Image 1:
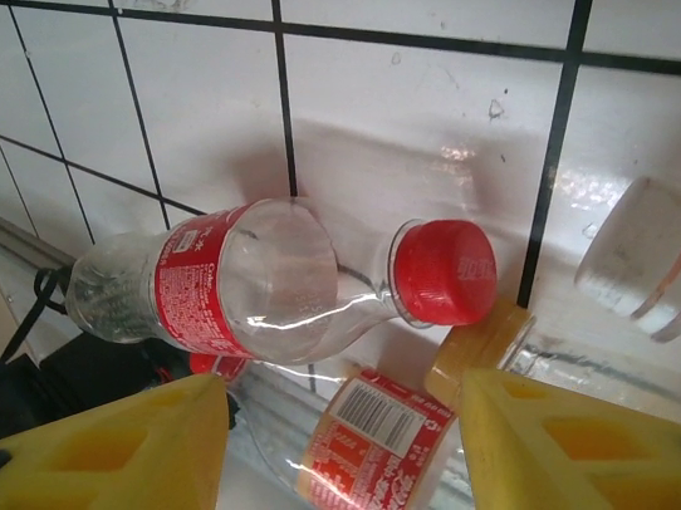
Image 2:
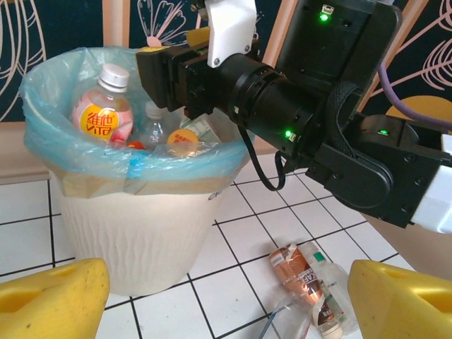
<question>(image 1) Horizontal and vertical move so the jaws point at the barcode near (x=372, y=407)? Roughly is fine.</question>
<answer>1 in right, 3 in down</answer>
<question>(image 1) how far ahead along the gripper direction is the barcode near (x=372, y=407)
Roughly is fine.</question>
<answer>3 in</answer>
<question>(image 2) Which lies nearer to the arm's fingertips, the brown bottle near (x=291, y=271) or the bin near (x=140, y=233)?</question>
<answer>the bin</answer>
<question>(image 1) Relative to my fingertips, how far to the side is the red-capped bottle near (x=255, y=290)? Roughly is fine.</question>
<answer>1 in left</answer>
